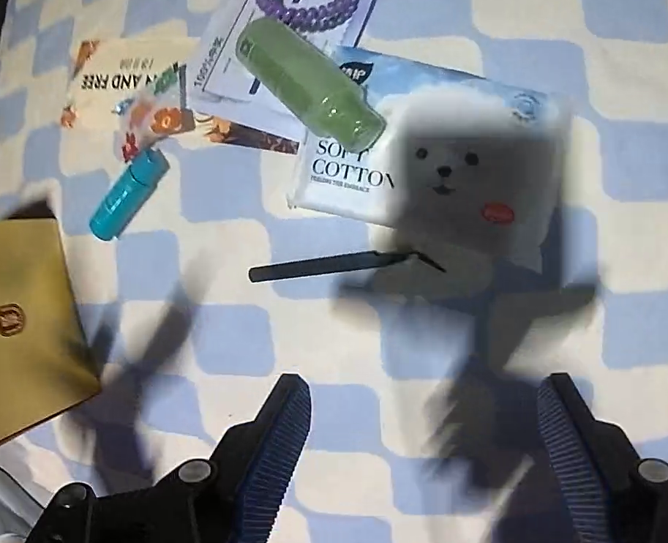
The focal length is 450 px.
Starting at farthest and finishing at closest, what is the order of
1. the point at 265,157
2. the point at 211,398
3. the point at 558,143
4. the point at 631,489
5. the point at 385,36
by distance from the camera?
the point at 211,398 → the point at 265,157 → the point at 385,36 → the point at 558,143 → the point at 631,489

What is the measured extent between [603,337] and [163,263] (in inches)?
11.33

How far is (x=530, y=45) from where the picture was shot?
21.3cm

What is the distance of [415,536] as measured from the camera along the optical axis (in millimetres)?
276

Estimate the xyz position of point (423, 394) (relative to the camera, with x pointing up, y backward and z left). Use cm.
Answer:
(-7.4, -26.1, -5.3)

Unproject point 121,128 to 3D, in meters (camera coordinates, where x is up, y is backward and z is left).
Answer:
(0.104, -0.300, 0.163)

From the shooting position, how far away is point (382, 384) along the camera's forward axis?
10.56 inches

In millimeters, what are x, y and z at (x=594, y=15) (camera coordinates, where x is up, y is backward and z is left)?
(151, -198, -143)

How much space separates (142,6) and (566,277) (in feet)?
1.186

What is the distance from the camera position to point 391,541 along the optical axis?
28.2 centimetres

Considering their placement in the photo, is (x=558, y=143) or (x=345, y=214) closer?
(x=558, y=143)

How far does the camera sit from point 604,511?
58 mm

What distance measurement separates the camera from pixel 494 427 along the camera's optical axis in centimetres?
25.1

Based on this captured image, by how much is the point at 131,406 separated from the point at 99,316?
0.076 m

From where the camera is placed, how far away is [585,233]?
0.216 meters

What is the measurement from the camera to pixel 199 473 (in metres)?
0.076

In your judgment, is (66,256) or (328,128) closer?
(328,128)

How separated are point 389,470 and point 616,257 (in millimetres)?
195

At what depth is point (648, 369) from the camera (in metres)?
0.208

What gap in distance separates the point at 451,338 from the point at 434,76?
0.149 meters

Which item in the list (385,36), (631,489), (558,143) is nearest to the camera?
(631,489)

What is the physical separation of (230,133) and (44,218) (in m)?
0.206

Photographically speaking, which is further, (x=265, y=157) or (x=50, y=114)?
(x=50, y=114)
